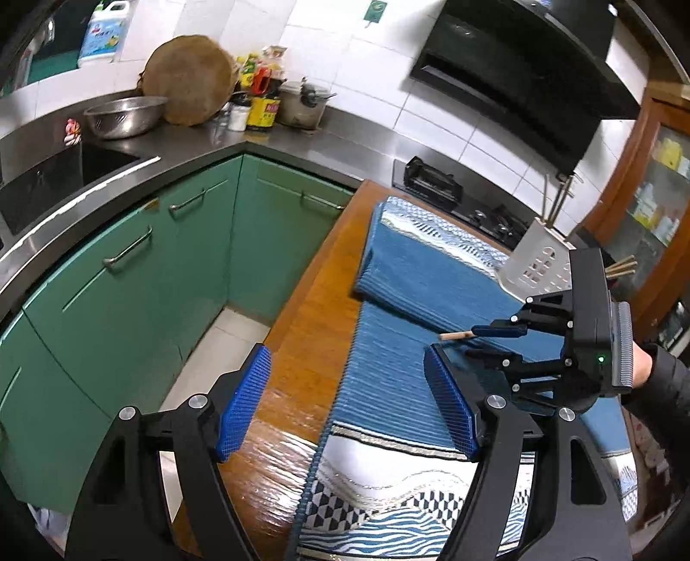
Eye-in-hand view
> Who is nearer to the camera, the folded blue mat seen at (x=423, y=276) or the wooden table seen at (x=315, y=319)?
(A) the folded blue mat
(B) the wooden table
B
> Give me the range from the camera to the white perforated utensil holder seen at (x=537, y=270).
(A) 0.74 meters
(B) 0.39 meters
B
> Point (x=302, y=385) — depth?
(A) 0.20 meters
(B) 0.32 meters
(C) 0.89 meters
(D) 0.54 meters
A
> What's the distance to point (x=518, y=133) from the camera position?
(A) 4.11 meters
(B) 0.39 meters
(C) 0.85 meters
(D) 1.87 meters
C
